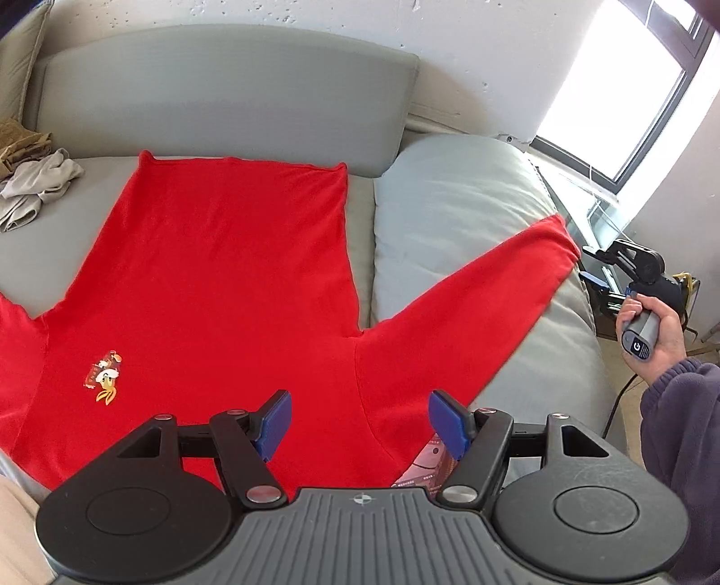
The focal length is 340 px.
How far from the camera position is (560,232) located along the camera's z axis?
0.428m

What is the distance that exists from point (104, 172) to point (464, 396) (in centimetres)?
66.2

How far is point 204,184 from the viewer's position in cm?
44.6

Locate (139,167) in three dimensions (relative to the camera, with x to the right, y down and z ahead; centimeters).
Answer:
(-36.6, -24.0, 41.6)

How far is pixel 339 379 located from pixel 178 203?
351 millimetres

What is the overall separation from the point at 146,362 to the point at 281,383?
5.27 inches

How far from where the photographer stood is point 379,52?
1.513ft

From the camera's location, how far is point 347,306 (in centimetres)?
37.5

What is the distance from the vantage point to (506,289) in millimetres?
360

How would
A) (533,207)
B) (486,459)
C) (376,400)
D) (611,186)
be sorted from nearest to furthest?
(486,459) < (376,400) < (533,207) < (611,186)

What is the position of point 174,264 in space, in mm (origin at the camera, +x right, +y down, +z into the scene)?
(-228, -60, 353)

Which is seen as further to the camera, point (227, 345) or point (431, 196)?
point (431, 196)

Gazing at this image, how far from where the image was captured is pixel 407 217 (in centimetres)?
45.9

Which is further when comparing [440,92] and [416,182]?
[440,92]

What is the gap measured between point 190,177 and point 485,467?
0.547m

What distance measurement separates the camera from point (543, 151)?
776mm

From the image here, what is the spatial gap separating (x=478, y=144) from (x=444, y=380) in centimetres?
48.7

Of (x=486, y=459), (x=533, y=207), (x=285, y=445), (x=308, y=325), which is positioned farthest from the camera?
(x=533, y=207)

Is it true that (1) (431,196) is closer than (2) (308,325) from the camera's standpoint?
No

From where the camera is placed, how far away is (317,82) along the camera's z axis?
0.476 meters

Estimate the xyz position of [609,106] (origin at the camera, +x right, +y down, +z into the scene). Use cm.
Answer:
(71.6, -60.6, 63.0)

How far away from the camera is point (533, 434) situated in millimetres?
88

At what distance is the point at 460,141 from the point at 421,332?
43.6 cm
